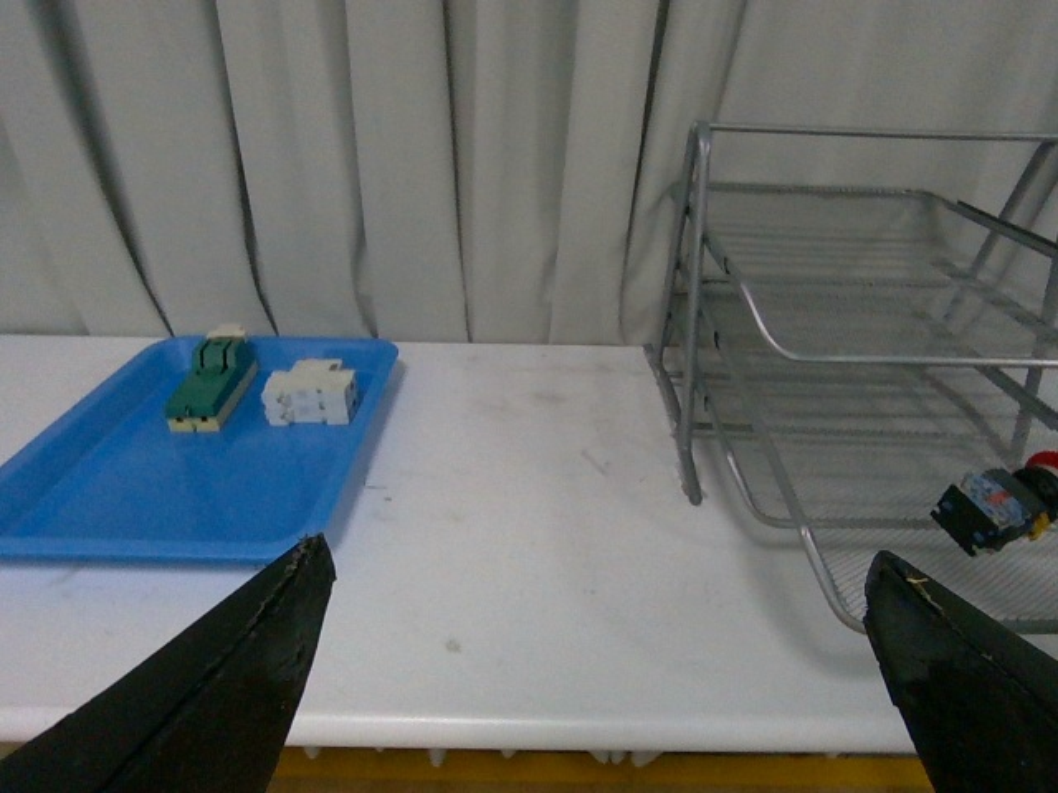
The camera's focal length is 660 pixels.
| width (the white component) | 8.0 centimetres |
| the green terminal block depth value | 60.4 centimetres |
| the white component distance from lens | 57.8 centimetres |
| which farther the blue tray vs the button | The blue tray |
